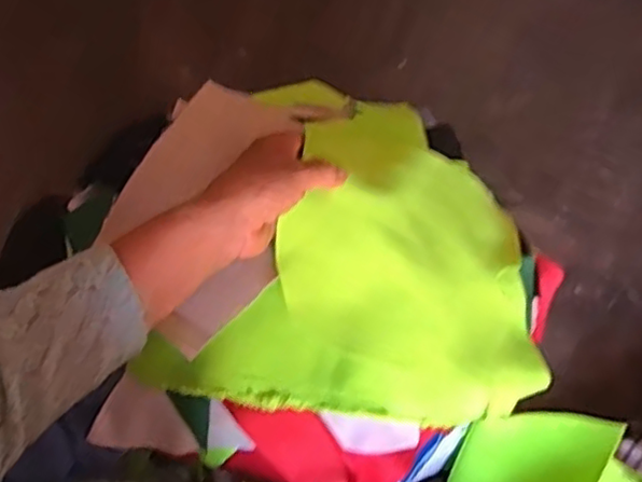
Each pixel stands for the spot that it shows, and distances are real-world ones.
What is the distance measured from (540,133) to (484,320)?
698 mm

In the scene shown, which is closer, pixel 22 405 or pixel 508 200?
pixel 22 405

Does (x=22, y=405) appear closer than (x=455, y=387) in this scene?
Yes

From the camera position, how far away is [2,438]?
0.361m

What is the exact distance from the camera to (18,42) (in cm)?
110.4

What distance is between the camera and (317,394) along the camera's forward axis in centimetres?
48.0

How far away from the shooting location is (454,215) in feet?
1.747

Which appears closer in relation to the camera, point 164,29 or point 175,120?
point 175,120

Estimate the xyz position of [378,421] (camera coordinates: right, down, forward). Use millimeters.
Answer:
(37, 124, 482)

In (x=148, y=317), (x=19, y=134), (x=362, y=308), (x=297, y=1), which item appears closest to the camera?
(x=148, y=317)

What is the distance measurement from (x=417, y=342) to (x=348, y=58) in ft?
2.566

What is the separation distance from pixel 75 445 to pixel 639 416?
32.27 inches

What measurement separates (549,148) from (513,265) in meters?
0.649

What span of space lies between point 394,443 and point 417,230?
0.152 m

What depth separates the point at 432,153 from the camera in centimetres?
56.2

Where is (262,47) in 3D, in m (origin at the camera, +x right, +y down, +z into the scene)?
(-0.106, -0.339, 1.183)

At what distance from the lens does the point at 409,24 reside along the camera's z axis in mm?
1208

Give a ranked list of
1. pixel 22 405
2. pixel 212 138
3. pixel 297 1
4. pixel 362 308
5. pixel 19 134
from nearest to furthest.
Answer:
pixel 22 405 < pixel 362 308 < pixel 212 138 < pixel 19 134 < pixel 297 1

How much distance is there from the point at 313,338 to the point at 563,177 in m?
0.757

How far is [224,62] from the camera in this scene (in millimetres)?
1173

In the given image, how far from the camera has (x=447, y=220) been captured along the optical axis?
0.527 meters

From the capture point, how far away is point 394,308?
493mm

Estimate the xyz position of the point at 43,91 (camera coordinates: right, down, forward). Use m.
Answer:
(-0.484, -0.262, 1.123)
